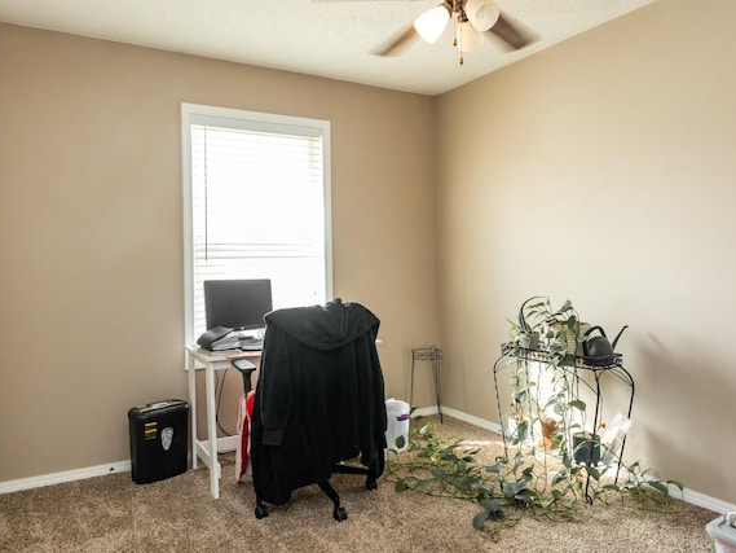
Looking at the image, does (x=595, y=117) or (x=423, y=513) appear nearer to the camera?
(x=423, y=513)

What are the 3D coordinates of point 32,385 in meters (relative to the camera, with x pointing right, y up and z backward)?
(-1.86, -0.60, -3.20)

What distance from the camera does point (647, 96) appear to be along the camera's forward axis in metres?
3.10

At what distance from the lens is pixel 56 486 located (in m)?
3.20

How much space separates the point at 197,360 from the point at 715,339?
2.80m

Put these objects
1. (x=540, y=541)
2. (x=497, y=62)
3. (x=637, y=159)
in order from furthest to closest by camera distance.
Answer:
1. (x=497, y=62)
2. (x=637, y=159)
3. (x=540, y=541)

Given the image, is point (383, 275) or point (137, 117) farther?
point (383, 275)

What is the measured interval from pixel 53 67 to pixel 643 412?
379 centimetres

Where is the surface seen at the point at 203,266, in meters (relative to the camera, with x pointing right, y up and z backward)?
(-1.06, 0.07, -3.71)

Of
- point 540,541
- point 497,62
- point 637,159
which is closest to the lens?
point 540,541

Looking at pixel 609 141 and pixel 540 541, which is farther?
pixel 609 141

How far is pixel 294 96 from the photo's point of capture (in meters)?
4.04

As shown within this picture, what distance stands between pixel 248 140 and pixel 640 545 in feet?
10.4

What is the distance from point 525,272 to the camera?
3.89 m

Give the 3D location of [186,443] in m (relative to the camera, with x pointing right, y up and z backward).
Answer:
(-1.06, -0.98, -3.38)

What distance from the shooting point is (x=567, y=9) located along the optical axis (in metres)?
3.10

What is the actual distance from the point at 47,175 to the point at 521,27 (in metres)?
2.62

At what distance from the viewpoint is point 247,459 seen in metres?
3.09

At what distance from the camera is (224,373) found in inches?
148

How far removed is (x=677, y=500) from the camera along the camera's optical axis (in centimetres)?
294

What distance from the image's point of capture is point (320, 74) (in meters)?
4.10

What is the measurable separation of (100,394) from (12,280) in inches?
31.5

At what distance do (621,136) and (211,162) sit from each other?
2469mm
